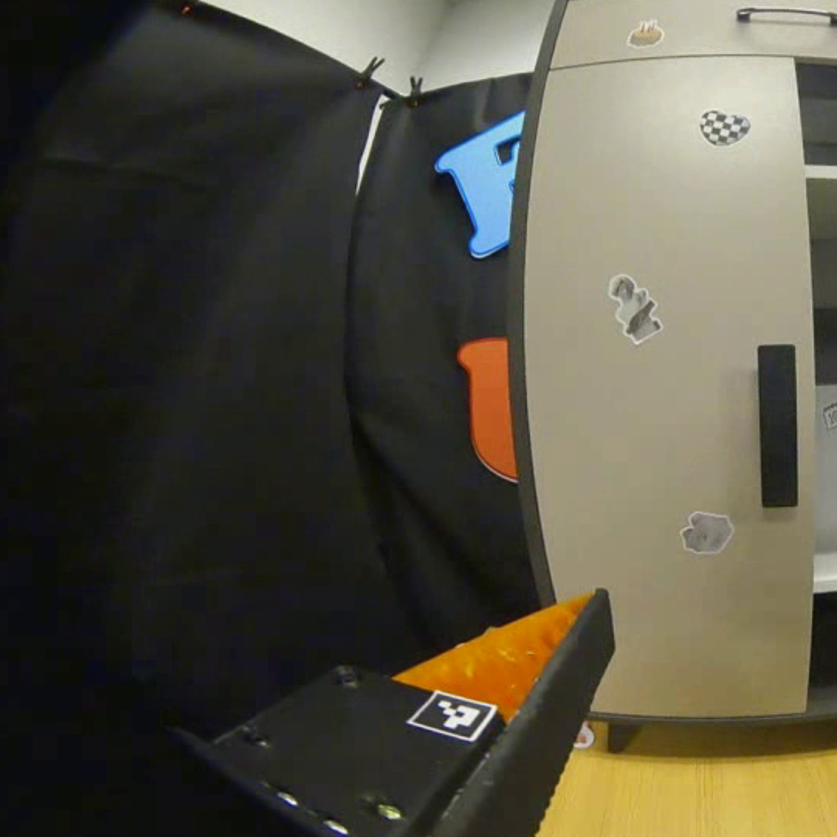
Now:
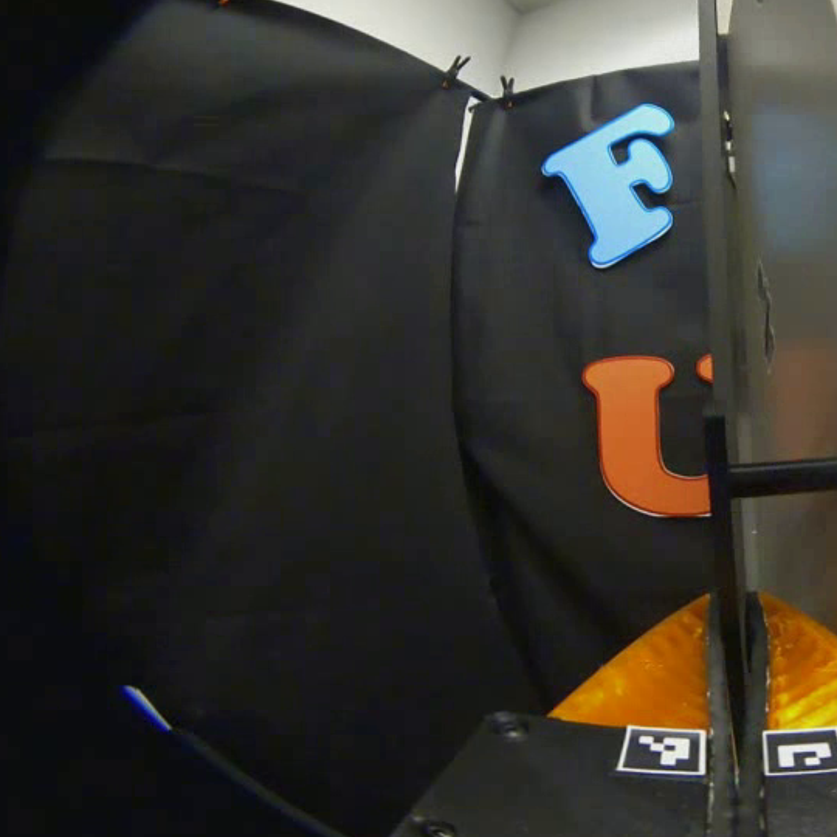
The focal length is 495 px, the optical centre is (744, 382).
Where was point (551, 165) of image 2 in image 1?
[443, 162]
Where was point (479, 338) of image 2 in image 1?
[372, 320]
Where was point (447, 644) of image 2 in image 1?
[345, 602]
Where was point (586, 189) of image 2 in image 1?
[471, 186]
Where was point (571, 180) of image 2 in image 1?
[459, 177]
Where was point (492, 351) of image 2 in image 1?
[382, 332]
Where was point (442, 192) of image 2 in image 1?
[346, 187]
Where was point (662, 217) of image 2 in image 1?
hidden
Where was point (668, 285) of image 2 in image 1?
hidden
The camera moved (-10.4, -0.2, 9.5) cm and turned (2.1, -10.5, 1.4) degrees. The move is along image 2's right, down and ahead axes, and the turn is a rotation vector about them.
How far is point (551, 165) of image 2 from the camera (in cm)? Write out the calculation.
Same point in image 1: (443, 162)
Lens distortion: too large to triangulate
Depth by eye ≈ 77.2 cm
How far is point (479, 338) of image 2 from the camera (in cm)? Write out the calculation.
Same point in image 1: (372, 320)
Lens distortion: too large to triangulate
Depth by eye ≈ 76.8 cm
